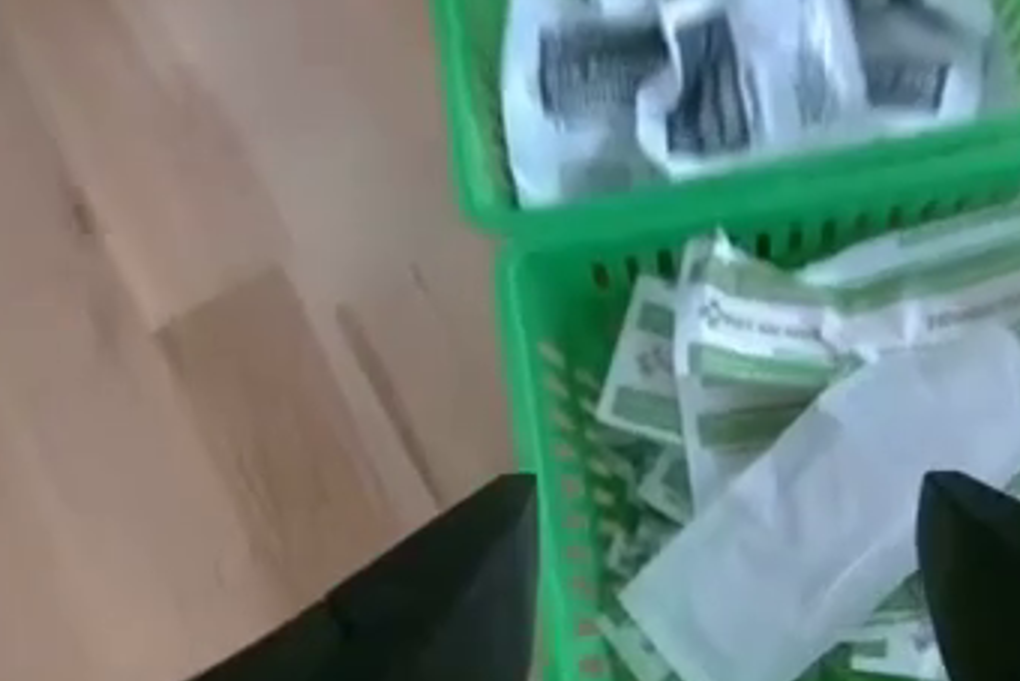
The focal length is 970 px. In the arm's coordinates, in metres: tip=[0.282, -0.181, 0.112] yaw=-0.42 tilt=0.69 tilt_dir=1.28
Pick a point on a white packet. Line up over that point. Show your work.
White packet: at (790, 556)
Spot straight below the gripper: (746, 570)
Error right in the picture ≈ 0.008 m
Error up in the picture ≈ 0.002 m
Picture right, in the arm's axes = (cos(yaw), sin(yaw)) = (cos(-0.42), sin(-0.42)) = (0.913, -0.408)
Picture up, in the arm's axes = (-sin(yaw), cos(yaw)) = (0.408, 0.913)
Move = error right * picture right + error up * picture up = 0.008 * (0.913, -0.408) + 0.002 * (0.408, 0.913) = (0.008, -0.001) m
New position = tip + move = (0.282, -0.181) + (0.008, -0.001) = (0.290, -0.182) m
Length of the move = sqrt(0.008^2 + (-0.001)^2) = 0.008 m
Lined up to begin with (within 0.02 m)? 0.008 < 0.02, so yes
